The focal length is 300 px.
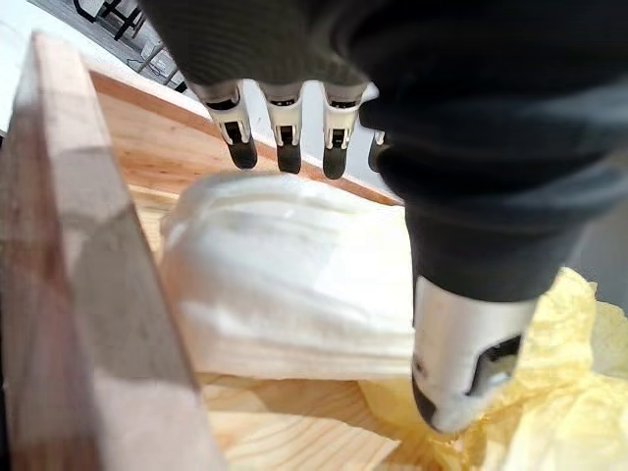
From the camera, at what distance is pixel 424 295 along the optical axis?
7.3cm

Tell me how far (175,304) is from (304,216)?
71mm

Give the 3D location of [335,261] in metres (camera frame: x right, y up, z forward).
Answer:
(0.006, -0.008, 0.143)

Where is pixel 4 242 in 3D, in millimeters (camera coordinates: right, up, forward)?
(-106, 0, 98)

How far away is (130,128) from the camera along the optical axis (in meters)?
0.15

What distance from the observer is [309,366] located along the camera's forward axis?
4.99 inches

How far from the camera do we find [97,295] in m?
0.06

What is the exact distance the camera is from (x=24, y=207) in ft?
0.28

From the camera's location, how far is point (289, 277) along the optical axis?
0.412 feet

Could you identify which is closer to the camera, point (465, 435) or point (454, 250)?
point (454, 250)

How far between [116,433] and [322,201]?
130 millimetres

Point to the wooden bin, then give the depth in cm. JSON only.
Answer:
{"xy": [58, 293], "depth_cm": 6.3}

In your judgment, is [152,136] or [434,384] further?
[152,136]

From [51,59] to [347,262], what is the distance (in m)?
0.14

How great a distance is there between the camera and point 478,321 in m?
0.07

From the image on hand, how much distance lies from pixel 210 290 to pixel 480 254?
95 millimetres

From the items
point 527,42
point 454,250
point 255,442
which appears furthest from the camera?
point 255,442

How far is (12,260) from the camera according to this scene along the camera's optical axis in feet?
0.30

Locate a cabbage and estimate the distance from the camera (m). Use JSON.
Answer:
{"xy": [293, 286], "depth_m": 0.123}
